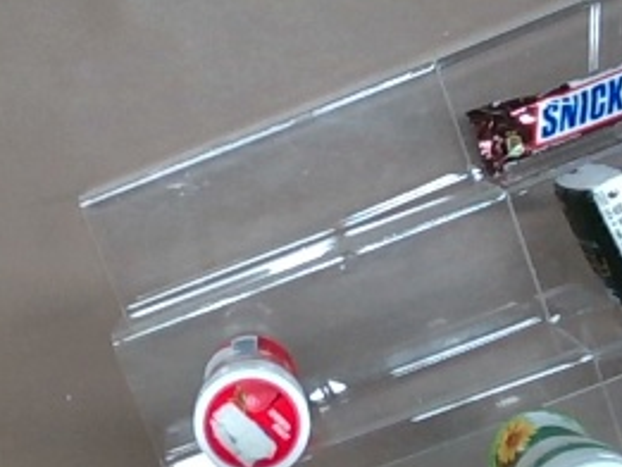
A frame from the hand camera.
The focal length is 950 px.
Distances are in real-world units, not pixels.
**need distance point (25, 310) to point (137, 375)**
82 millimeters

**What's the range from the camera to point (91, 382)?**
582 millimeters

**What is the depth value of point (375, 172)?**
575 millimeters

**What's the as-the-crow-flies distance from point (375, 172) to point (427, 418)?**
152 millimeters

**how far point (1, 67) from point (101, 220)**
110 millimeters

